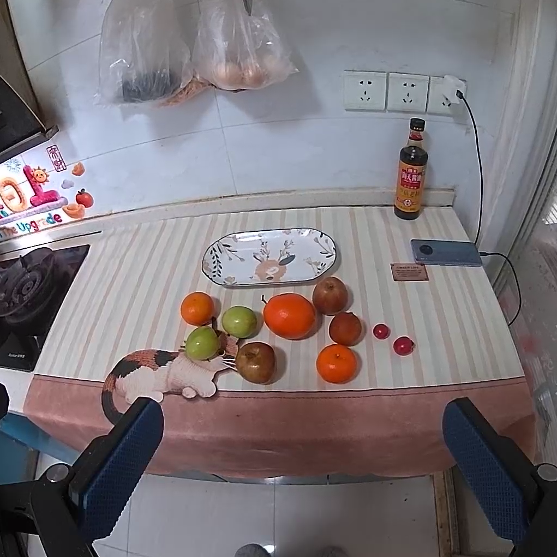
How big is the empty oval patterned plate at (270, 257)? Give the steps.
Actual size ≈ 27.9 cm
Edge pixels: (202, 263), (338, 253)
Size in the image = sqrt((338 - 202)^2 + (263 - 253)^2) = 136 px
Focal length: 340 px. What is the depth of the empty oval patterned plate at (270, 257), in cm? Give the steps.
Depth = focal length * actual size / size in the image = 340 * 27.9 / 136 = 69.8 cm
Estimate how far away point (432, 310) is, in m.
0.593
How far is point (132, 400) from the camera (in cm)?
51.6
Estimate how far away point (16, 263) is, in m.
0.708
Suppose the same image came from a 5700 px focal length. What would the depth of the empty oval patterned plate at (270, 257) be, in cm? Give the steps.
Depth = focal length * actual size / size in the image = 5700 * 27.9 / 136 = 1169.3 cm
